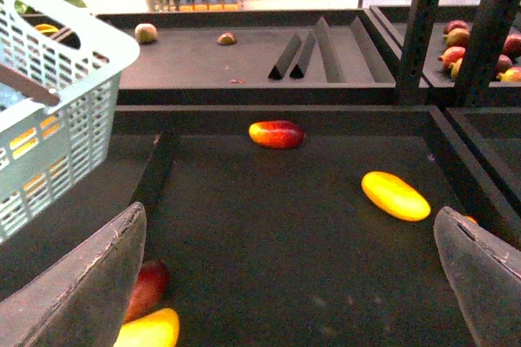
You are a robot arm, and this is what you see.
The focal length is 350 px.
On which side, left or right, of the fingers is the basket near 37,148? left
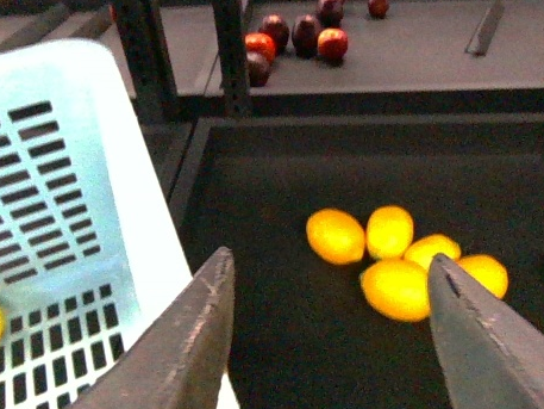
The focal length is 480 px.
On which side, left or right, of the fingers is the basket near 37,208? left
